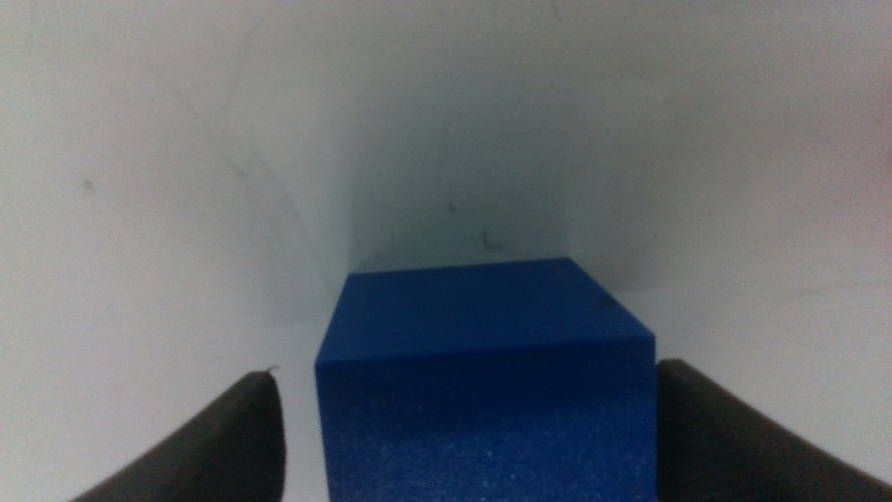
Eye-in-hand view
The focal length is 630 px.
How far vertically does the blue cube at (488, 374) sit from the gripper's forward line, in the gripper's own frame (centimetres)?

2.0 centimeters up

